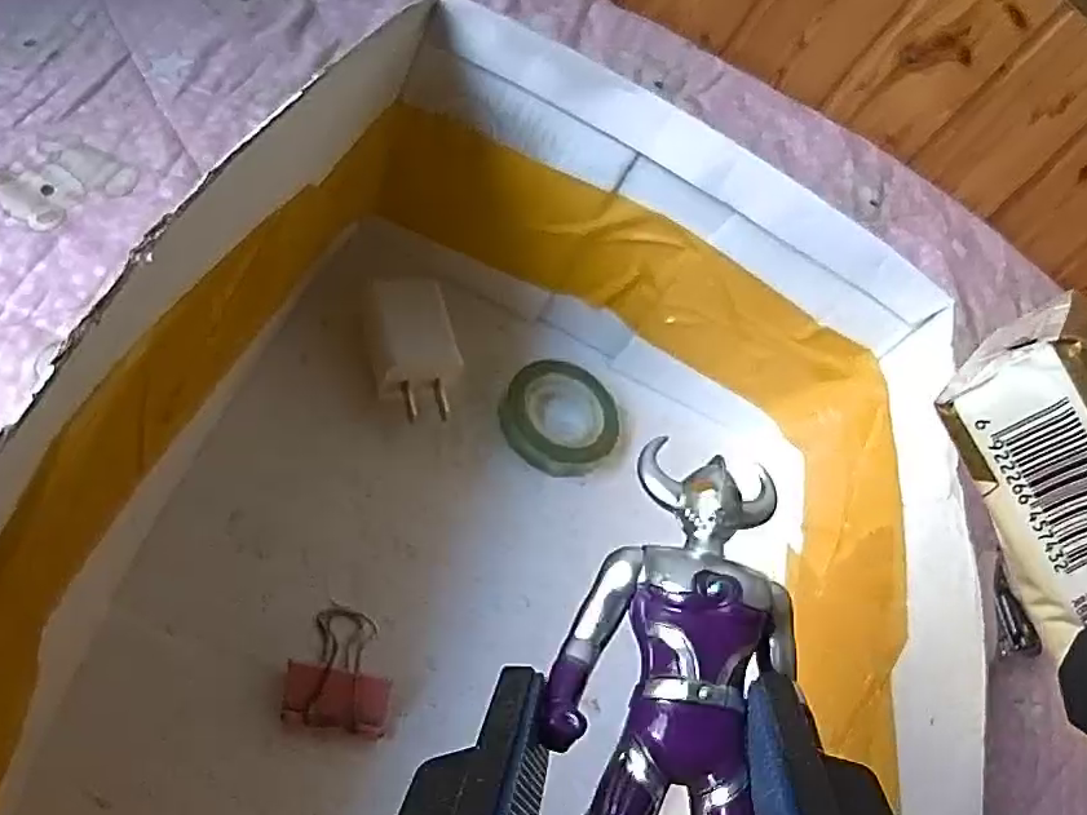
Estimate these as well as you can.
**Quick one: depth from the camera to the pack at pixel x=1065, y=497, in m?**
0.101

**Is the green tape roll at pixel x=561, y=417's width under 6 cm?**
yep

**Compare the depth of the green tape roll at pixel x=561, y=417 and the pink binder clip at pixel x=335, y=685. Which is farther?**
green tape roll

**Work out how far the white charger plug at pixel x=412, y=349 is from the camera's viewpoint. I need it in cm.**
27.8

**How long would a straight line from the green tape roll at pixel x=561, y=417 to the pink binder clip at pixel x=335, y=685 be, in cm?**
14.0

